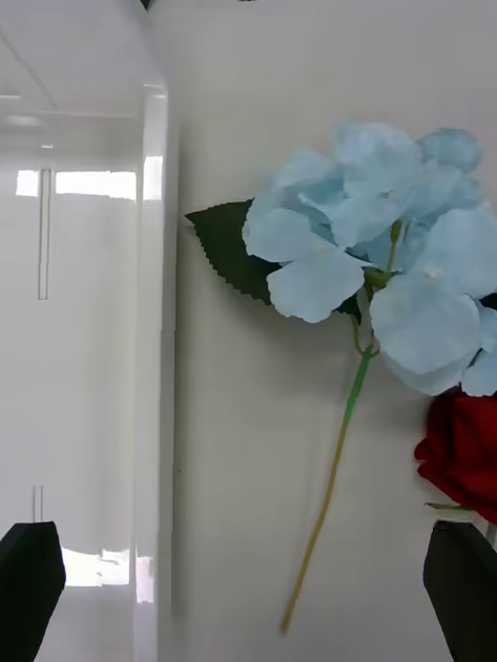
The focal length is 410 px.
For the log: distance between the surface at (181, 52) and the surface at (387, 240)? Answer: Approx. 17.6 centimeters.
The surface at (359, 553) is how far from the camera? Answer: Approx. 24.8 centimeters.
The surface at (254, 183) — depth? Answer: Approx. 24.9 centimeters.
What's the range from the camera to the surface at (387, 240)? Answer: Approx. 18.6 centimeters.
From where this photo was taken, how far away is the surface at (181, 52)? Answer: Approx. 24.7 centimeters.
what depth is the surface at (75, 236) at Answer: Approx. 23.7 centimeters.
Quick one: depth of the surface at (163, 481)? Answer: Approx. 20.6 centimeters.
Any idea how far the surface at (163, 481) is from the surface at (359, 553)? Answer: Approx. 13.2 centimeters.
